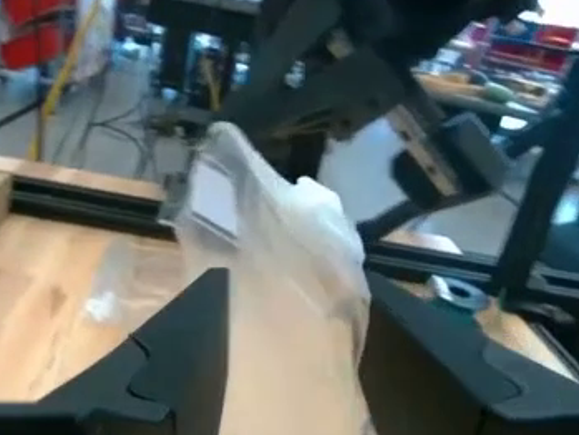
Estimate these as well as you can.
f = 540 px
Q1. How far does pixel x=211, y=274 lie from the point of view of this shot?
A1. roughly 10.0 cm

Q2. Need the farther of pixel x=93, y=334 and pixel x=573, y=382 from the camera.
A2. pixel x=93, y=334

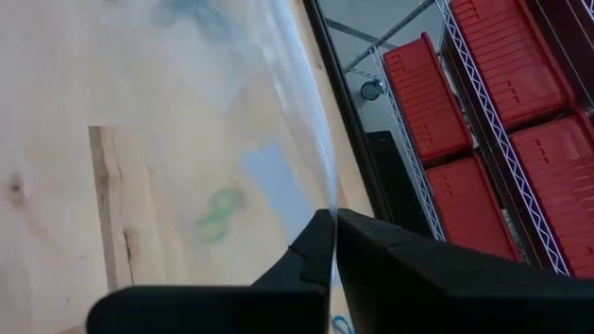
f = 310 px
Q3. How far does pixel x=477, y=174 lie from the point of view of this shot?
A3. roughly 118.8 cm

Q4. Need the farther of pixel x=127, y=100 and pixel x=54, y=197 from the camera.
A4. pixel x=127, y=100

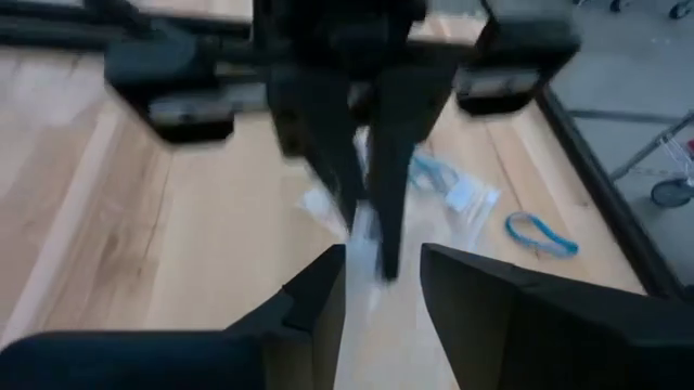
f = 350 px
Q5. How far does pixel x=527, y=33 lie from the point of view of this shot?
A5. roughly 13.6 cm

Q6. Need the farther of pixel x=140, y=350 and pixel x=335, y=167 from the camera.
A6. pixel x=335, y=167

